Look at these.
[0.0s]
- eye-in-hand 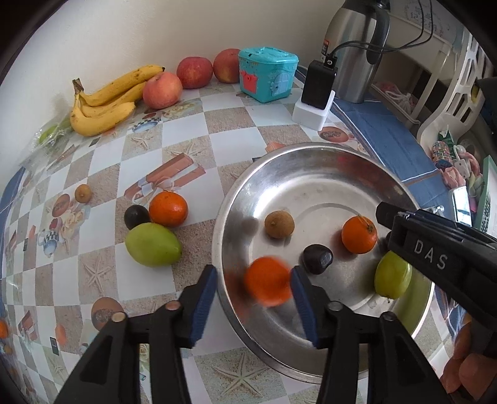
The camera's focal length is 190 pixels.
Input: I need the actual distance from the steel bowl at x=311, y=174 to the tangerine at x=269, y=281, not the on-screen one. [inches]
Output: 5.3
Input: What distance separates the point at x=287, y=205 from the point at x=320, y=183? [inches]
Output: 2.0
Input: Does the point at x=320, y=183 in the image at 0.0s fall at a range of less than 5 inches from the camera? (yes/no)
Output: No
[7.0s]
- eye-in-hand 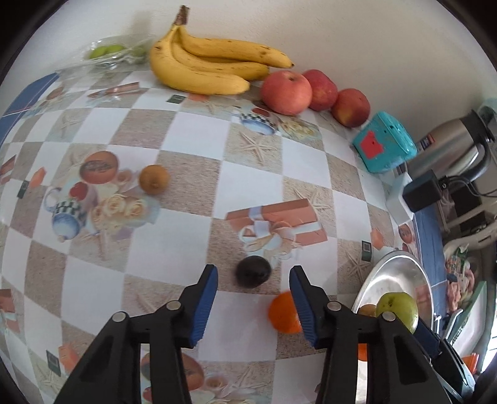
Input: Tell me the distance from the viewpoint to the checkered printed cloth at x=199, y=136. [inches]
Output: 7.4
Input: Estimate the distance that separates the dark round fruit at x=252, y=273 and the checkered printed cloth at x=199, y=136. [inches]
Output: 5.9
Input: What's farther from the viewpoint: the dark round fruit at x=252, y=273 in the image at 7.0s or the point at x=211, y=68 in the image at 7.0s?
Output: point at x=211, y=68 in the image at 7.0s
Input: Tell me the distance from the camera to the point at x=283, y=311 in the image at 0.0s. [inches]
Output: 5.9
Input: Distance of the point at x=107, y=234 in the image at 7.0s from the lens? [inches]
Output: 5.1
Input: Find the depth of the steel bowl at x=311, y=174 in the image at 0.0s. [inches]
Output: 8.0
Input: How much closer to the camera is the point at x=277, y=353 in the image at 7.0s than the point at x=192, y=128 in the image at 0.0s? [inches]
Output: 4.1
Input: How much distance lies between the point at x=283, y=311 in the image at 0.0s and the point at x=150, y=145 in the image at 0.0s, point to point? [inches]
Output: 10.3
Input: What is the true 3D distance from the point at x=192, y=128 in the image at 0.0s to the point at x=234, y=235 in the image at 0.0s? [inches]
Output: 7.1
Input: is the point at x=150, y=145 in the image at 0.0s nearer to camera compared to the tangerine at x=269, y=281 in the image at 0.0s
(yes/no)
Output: No
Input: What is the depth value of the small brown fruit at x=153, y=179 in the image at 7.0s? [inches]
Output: 5.4
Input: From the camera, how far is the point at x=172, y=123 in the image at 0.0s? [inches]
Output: 9.7
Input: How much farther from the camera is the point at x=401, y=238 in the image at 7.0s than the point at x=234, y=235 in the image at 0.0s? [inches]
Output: 3.3
